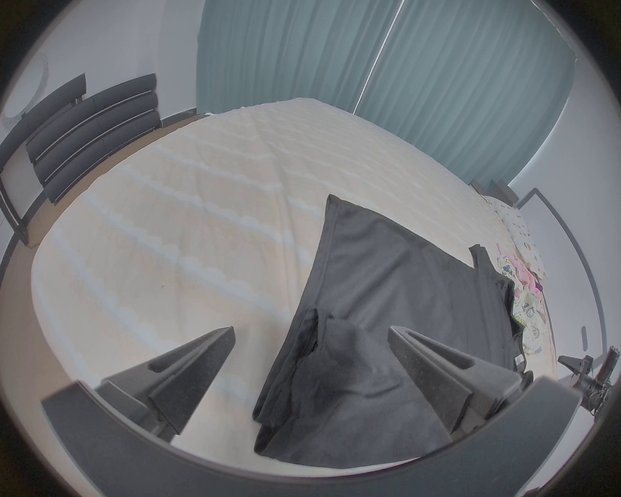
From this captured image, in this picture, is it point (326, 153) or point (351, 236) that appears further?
point (326, 153)

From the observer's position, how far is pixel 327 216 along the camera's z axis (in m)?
0.23

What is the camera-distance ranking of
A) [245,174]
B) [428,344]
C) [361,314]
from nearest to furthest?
[428,344]
[361,314]
[245,174]

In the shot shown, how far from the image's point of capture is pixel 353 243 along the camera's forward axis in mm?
215

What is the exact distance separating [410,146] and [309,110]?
0.66m

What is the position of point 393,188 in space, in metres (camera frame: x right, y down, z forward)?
(0.199, -0.143, 0.362)

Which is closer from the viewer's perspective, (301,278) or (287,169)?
(301,278)

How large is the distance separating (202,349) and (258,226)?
0.507 ft

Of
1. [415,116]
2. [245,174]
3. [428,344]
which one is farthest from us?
[415,116]

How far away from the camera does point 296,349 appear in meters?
0.12

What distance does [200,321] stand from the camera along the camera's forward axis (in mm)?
123

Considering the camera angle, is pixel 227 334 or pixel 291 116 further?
pixel 291 116

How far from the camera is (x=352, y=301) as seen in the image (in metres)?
0.17

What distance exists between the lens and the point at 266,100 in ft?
4.03

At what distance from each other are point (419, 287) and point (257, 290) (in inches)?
8.30

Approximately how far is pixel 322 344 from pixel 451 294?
0.781ft

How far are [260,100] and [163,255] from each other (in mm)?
1821

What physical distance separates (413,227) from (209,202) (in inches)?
13.81

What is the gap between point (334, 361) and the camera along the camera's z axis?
12.6 cm

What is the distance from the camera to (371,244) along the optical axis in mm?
223

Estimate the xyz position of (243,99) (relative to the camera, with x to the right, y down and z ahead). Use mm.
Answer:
(-653, -1478, 1256)

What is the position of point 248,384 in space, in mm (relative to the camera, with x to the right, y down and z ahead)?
(-49, 108, 107)

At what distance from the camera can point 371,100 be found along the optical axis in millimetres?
1007
